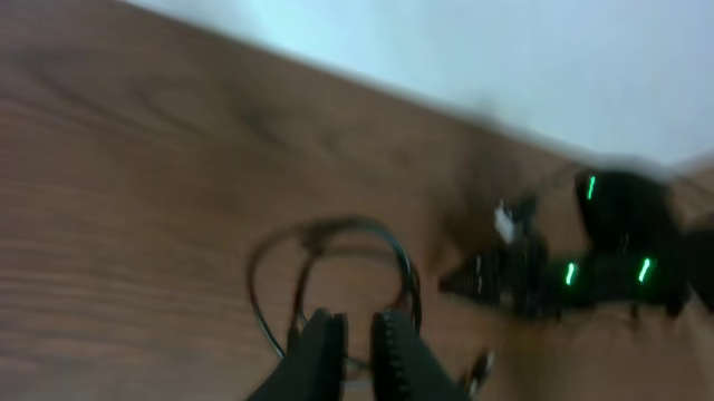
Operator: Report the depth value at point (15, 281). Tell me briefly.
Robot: About 27.3 centimetres from the camera.
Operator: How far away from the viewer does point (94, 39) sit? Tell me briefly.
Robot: I'd say 34.9 centimetres.
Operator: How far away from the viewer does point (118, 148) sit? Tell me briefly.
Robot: The camera is 33.2 centimetres from point (118, 148).
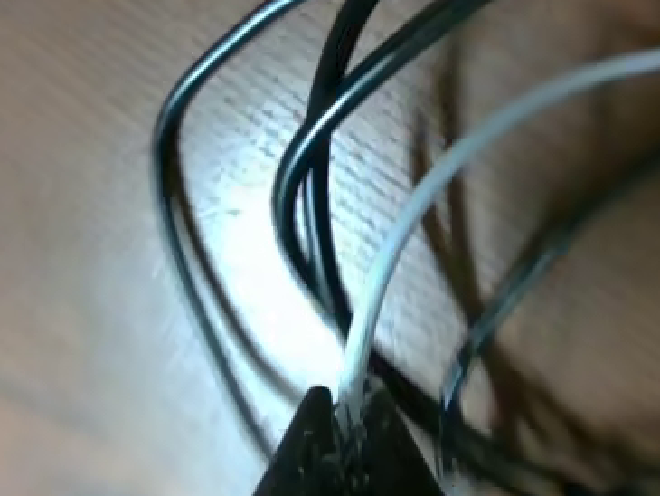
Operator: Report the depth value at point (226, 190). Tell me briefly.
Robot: About 14.9 centimetres from the camera.
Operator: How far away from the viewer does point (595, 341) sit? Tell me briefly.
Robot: I'd say 13.2 centimetres.
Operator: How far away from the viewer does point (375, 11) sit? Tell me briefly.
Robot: The camera is 12.1 centimetres from point (375, 11).
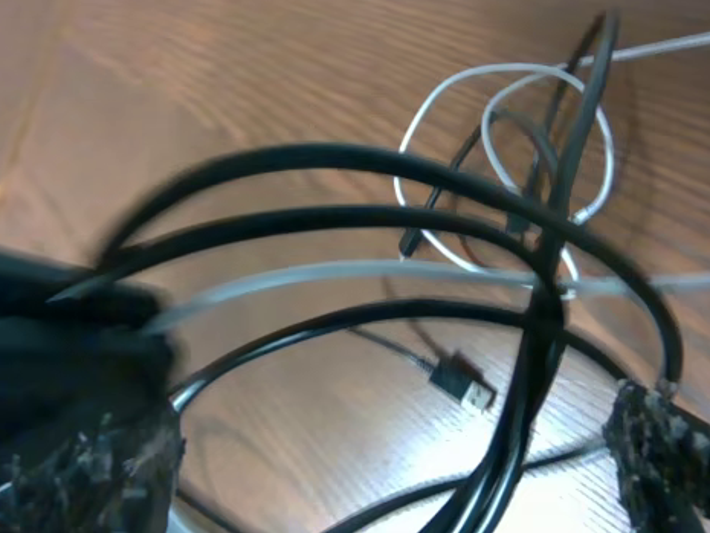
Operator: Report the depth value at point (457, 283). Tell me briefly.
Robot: About 28.0 centimetres from the camera.
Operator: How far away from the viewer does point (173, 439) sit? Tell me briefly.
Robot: I'd say 9.7 centimetres.
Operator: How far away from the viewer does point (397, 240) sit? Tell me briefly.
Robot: The camera is 31.0 centimetres from point (397, 240).
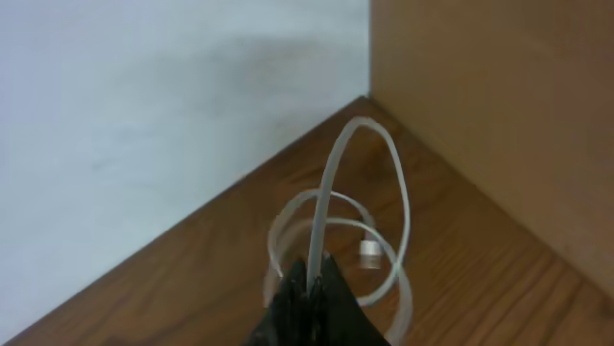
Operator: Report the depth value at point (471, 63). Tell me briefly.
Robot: About 24.4 centimetres from the camera.
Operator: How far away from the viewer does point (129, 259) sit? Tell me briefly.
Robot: I'd say 34.2 centimetres.
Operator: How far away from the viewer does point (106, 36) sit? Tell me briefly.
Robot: The camera is 18.9 centimetres from point (106, 36).
